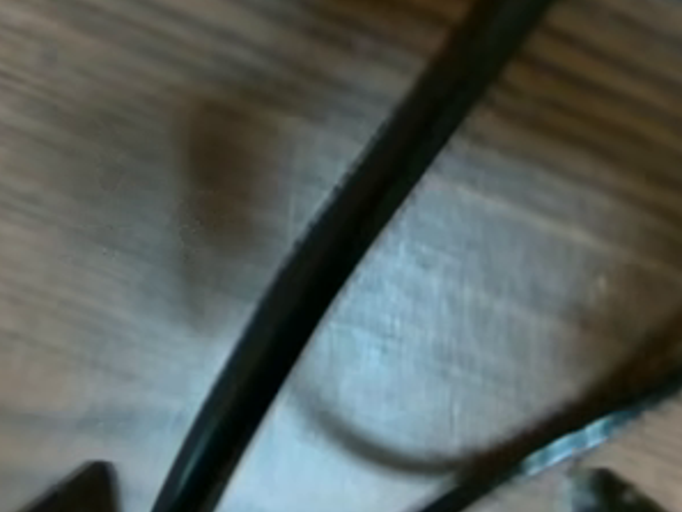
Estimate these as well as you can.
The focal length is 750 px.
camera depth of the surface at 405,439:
4.6 inches
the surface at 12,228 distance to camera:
4.1 inches
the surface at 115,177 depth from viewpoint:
3.9 inches
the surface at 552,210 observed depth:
3.7 inches
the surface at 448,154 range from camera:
3.6 inches
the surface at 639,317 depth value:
4.0 inches
